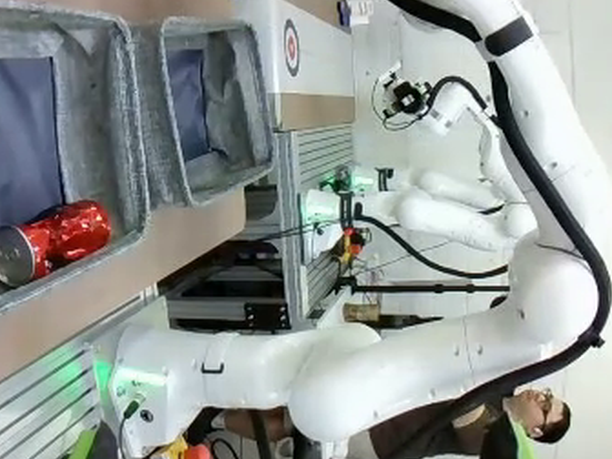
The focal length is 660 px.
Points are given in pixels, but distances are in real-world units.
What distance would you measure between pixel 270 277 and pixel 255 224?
475 millimetres

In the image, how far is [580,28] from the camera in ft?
10.161

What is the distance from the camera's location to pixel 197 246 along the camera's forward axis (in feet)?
3.100

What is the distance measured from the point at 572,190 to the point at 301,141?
1448mm

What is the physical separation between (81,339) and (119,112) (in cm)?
41.0

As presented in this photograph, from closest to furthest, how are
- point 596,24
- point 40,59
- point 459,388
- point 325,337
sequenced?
1. point 40,59
2. point 459,388
3. point 325,337
4. point 596,24

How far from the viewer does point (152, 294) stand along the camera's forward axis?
1100 millimetres

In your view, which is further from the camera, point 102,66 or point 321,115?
point 321,115

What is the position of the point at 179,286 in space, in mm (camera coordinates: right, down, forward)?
(-449, 203, 2317)

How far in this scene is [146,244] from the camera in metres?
0.794

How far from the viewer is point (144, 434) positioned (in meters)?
0.981

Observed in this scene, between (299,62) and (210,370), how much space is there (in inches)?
54.32

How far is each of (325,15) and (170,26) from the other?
6.014 ft

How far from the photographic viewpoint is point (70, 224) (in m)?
0.561

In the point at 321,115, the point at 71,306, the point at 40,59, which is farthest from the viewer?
the point at 321,115

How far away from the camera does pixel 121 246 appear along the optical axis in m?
0.603

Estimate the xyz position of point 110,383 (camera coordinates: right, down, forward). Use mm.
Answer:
(-290, 228, 934)

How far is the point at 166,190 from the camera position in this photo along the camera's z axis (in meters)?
0.730

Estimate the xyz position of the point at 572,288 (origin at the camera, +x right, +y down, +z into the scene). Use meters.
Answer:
(0.293, 0.062, 0.682)

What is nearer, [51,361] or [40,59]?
[40,59]

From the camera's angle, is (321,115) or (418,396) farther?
(321,115)

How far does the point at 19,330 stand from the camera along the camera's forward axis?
559 millimetres

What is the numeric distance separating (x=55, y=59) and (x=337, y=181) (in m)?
1.888
